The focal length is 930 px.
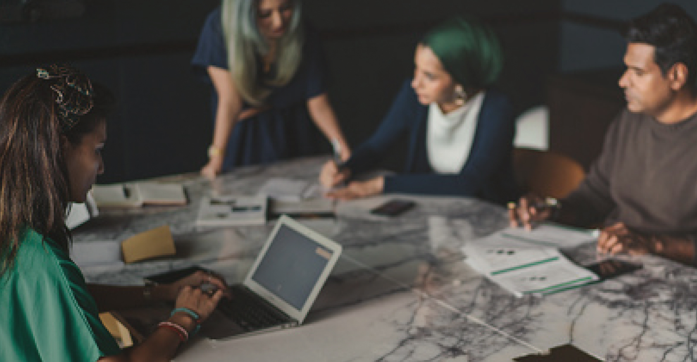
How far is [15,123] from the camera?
172 centimetres

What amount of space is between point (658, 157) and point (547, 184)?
2.34 feet

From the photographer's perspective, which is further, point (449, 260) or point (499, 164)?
point (499, 164)

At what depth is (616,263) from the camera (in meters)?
2.52

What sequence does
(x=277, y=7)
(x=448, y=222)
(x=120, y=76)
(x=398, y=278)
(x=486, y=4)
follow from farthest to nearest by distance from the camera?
1. (x=486, y=4)
2. (x=120, y=76)
3. (x=277, y=7)
4. (x=448, y=222)
5. (x=398, y=278)

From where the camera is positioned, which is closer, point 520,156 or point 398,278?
point 398,278

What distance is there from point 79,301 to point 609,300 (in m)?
1.26

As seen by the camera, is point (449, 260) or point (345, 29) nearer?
point (449, 260)

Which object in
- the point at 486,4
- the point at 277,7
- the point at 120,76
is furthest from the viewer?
the point at 486,4

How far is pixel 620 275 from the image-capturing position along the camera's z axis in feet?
7.98

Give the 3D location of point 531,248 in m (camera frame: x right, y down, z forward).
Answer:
(0.52, 0.19, 2.62)

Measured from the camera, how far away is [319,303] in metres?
2.28

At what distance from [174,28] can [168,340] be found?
272 centimetres

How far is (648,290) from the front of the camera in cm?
233

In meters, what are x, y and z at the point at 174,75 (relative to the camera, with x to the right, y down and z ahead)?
(-0.84, -0.51, 4.48)

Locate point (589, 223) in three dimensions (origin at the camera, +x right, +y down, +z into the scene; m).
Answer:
(0.79, 0.14, 3.04)

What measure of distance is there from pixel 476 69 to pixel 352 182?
0.62 m

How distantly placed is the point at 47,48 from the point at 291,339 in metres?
2.25

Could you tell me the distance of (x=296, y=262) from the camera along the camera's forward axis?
7.49 ft

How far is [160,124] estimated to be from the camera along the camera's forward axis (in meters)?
4.50

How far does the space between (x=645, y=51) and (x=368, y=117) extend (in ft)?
8.79

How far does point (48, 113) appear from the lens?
1.74m

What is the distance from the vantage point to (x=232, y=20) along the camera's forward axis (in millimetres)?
3580
